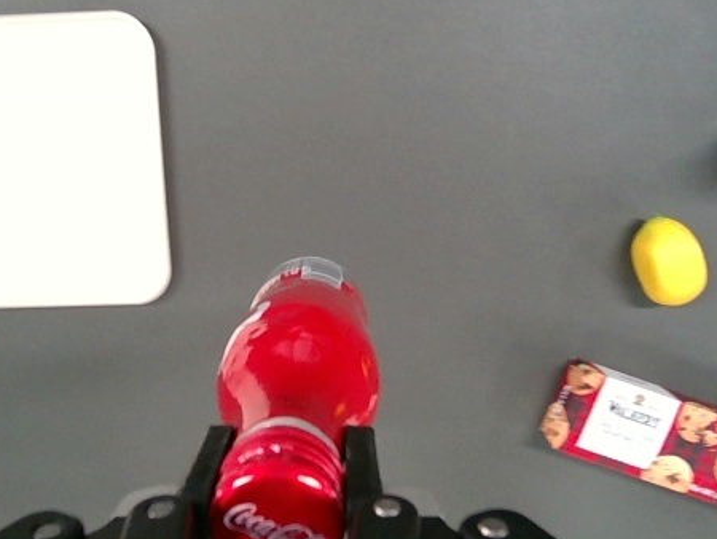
Of the red cap and the bottle, the camera is farther from the bottle.
The distance separating the bottle at (300, 372) and the yellow fruit at (668, 257) is roughly 47.9 centimeters.
A ruler laid along the yellow fruit would read about 8.1 centimeters.
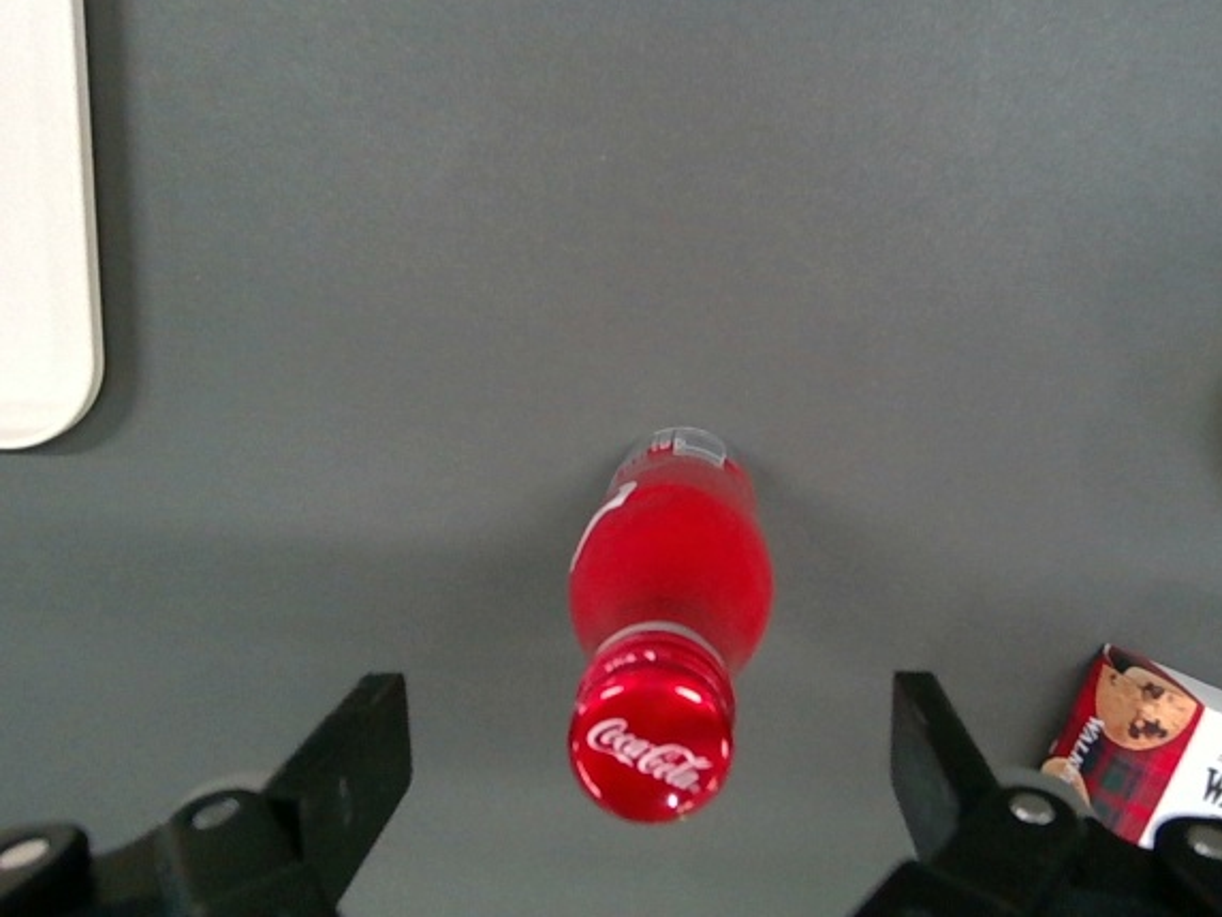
Of the bottle and the red cap, the camera is farther from the bottle.
The distance separating the bottle at (671, 580) and the red cap at (656, 704) is roughly 4.1 centimeters.
